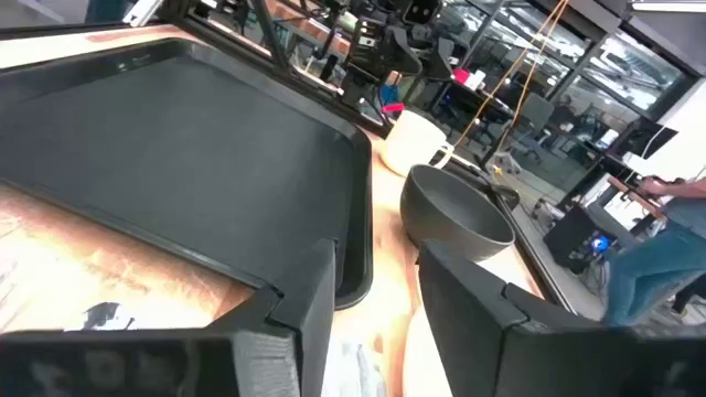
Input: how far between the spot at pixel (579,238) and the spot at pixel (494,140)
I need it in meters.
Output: Somewhere around 1.39 metres.
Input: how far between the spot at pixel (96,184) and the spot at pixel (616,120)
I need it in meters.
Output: Somewhere around 4.92 metres.
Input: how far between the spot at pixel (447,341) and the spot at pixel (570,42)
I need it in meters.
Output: Somewhere around 4.80 metres.
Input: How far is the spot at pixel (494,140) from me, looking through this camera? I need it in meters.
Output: Close to 4.05 metres.
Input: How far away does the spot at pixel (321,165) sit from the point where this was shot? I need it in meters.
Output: The depth is 0.50 metres.
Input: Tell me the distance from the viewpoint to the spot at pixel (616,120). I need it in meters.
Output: Approximately 3.95 metres.
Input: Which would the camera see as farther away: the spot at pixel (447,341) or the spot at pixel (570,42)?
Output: My answer is the spot at pixel (570,42).
